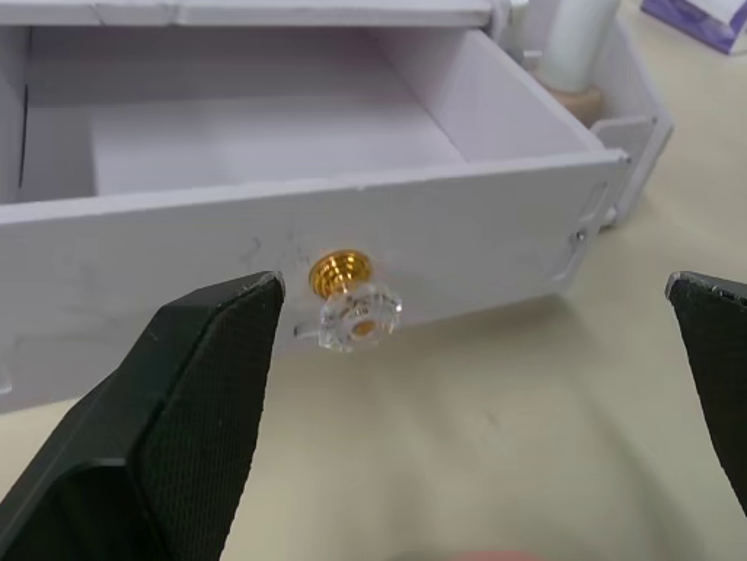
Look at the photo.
Q1. To grasp the drawer knob located at (361,312), what opening width is needed?
A1. roughly 0.015 meters

Q2. What is the real-world size of the drawer knob located at (361,312) at its longest?
A2. roughly 0.021 meters

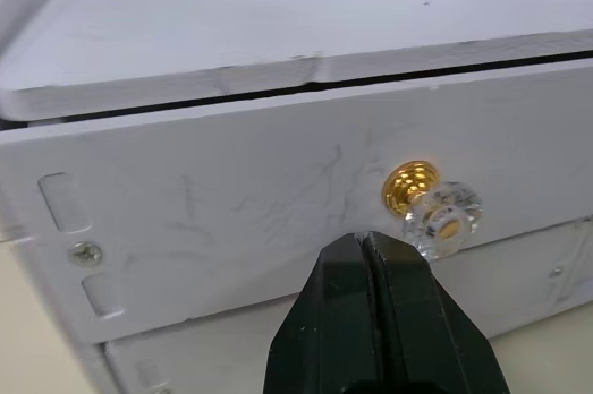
Q3. What is the real-world size of the gold knob located at (417,177) at its longest?
A3. roughly 0.013 meters

